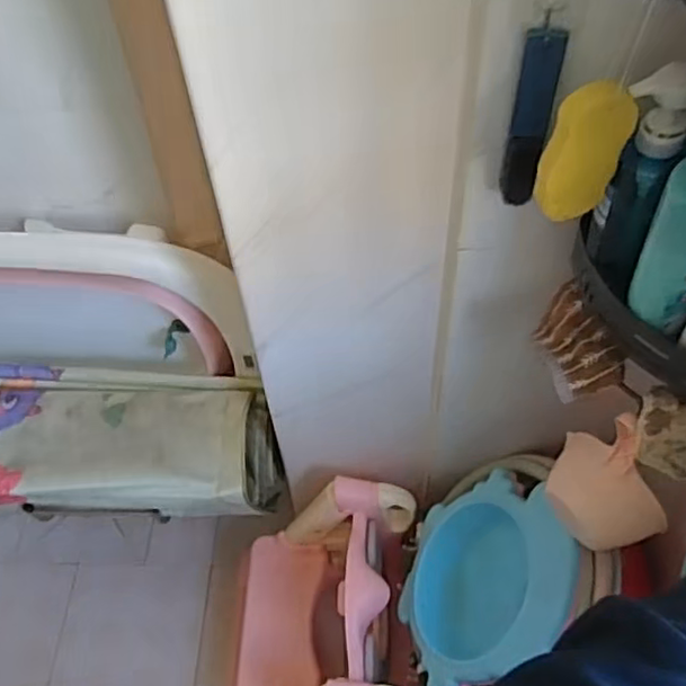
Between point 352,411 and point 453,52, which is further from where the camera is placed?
point 352,411

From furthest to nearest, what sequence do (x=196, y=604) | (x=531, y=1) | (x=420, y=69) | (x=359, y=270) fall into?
(x=196, y=604) > (x=359, y=270) > (x=420, y=69) > (x=531, y=1)

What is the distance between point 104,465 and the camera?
1161 millimetres

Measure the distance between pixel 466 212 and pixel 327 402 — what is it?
437 millimetres

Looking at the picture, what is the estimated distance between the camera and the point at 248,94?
662 millimetres

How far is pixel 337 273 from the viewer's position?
2.818 ft

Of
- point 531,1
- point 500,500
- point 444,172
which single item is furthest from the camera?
point 500,500

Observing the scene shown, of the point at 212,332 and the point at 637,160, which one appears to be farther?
the point at 212,332

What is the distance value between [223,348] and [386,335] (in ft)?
1.173

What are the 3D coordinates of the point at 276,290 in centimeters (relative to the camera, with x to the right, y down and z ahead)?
(-8.3, -6.4, 88.4)

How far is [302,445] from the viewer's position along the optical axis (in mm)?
1160

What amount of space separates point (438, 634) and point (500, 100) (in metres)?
0.797

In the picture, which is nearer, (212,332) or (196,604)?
(212,332)

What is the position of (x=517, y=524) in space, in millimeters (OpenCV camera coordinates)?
(250, 261, 1002)

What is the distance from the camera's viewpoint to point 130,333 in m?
1.574

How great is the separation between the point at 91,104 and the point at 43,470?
59.9 cm

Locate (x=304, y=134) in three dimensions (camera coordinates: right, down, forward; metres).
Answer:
(-0.037, -0.201, 0.699)

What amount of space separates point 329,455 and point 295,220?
50.2cm

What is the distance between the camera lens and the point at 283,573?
129.2 centimetres

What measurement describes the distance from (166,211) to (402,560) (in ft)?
2.370

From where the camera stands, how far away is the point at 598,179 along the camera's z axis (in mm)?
582

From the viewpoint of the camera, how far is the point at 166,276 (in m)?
1.088

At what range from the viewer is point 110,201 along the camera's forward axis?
1127 mm
